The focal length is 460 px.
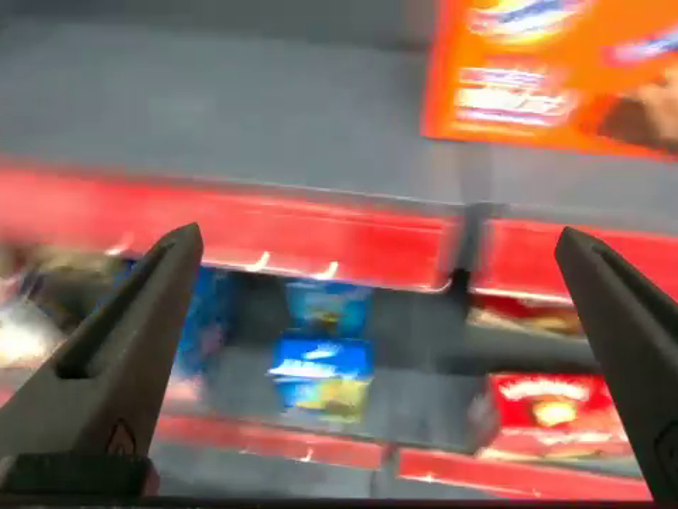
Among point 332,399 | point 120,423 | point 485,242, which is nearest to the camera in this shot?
point 120,423

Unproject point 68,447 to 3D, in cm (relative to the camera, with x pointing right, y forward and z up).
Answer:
(-3.8, 6.5, -2.7)

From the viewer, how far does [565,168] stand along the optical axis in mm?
241

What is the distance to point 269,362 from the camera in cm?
58.7

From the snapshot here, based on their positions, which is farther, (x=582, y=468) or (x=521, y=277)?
(x=582, y=468)

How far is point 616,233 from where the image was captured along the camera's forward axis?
0.22m

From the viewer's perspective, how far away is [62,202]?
24.3 centimetres

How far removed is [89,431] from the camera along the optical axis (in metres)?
0.07

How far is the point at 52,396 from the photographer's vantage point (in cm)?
7.3

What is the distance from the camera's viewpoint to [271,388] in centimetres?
56.9

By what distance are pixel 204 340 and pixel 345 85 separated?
358 mm

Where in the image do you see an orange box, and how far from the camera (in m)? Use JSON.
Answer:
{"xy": [620, 71], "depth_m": 0.214}

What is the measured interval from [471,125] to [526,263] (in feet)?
0.26

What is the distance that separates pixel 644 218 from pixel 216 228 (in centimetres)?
21.0

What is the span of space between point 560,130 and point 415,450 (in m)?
0.42

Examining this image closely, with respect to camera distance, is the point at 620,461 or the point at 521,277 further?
the point at 620,461

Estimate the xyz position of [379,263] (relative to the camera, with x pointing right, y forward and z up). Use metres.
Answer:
(0.020, 0.239, -0.005)

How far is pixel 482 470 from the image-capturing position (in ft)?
1.76
